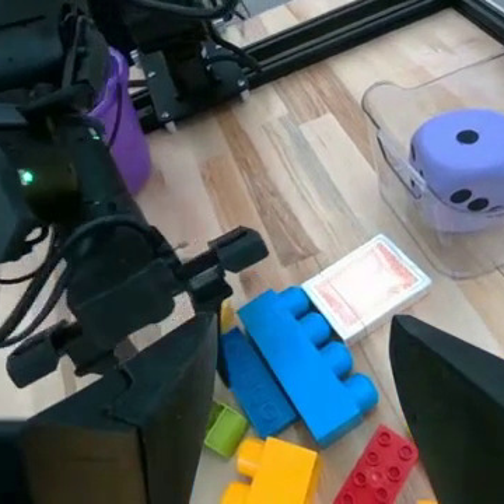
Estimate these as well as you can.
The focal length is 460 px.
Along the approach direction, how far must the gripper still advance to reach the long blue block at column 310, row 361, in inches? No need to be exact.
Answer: About 8 inches
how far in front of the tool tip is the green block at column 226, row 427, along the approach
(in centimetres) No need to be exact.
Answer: About 18 centimetres
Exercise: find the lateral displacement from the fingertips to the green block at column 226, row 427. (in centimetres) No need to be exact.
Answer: 4 centimetres to the left
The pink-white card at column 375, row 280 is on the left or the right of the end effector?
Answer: Right
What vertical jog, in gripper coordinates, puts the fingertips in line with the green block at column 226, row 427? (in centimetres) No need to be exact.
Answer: 19 centimetres down
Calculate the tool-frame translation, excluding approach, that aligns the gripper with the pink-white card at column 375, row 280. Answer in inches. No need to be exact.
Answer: 3 inches to the right and 4 inches down
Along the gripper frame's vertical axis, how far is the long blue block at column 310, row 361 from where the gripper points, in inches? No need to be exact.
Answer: 6 inches down
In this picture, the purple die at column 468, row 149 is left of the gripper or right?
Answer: Right
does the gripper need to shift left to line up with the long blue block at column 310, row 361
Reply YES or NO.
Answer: NO
